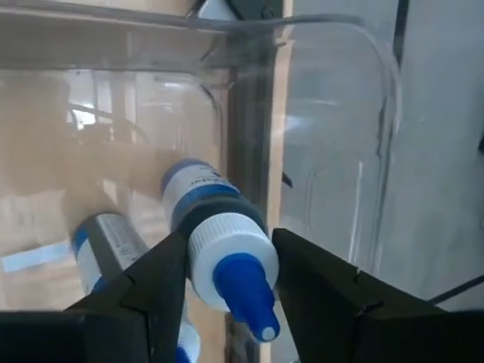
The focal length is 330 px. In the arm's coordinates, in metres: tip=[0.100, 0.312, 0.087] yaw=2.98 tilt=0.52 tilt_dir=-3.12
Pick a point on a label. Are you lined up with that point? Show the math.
Label: at (197, 175)
Going straight down, the gripper lands at: (141, 181)
Error right in the picture ≈ 0.005 m
Error up in the picture ≈ 0.015 m
Picture right, in the arm's axes = (cos(yaw), sin(yaw)) = (cos(2.98), sin(2.98)) = (-0.987, 0.161)
Picture up, in the arm's axes = (-sin(yaw), cos(yaw)) = (-0.161, -0.987)
Move = error right × picture right + error up × picture up = 0.005 × (-0.987, 0.161) + 0.015 × (-0.161, -0.987) = (-0.007, -0.014) m
Goal = tip + move = (0.100, 0.312) + (-0.007, -0.014) = (0.093, 0.298) m
Length of the move = √((-0.007)² + (-0.014)²) = 0.016 m
Lined up (within 0.02 m)? 0.016 < 0.02, so yes
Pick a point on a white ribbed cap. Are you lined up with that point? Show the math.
White ribbed cap: at (228, 235)
Going straight down, the gripper lands at: (141, 181)
Error right in the picture ≈ -0.011 m (as if seen from straight overhead; perspective puts the point's pixel right of the landing spot)
Error up in the picture ≈ 0.009 m (as if seen from straight overhead; perspective puts the point's pixel below the landing spot)
Picture right, in the arm's axes = (cos(yaw), sin(yaw)) = (cos(2.98), sin(2.98)) = (-0.987, 0.161)
Picture up, in the arm's axes = (-sin(yaw), cos(yaw)) = (-0.161, -0.987)
Move = error right × picture right + error up × picture up = -0.011 × (-0.987, 0.161) + 0.009 × (-0.161, -0.987) = (0.009, -0.011) m
Goal = tip + move = (0.100, 0.312) + (0.009, -0.011) = (0.109, 0.301) m
Length of the move = √(0.009² + (-0.011)²) = 0.014 m
Lined up (within 0.02 m)? 0.014 < 0.02, so yes
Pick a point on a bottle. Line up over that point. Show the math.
Bottle: at (213, 216)
Going straight down, the gripper lands at: (141, 181)
Error right in the picture ≈ -0.008 m (as if seen from straight overhead; perspective puts the point's pixel right of the landing spot)
Error up in the picture ≈ 0.011 m (as if seen from straight overhead; perspective puts the point's pixel below the landing spot)
Picture right, in the arm's axes = (cos(yaw), sin(yaw)) = (cos(2.98), sin(2.98)) = (-0.987, 0.161)
Picture up, in the arm's axes = (-sin(yaw), cos(yaw)) = (-0.161, -0.987)
Move = error right × picture right + error up × picture up = -0.008 × (-0.987, 0.161) + 0.011 × (-0.161, -0.987) = (0.006, -0.012) m
Goal = tip + move = (0.100, 0.312) + (0.006, -0.012) = (0.106, 0.300) m
Length of the move = √(0.006² + (-0.012)²) = 0.013 m
Already lined up (within 0.02 m)? 0.013 < 0.02, so yes
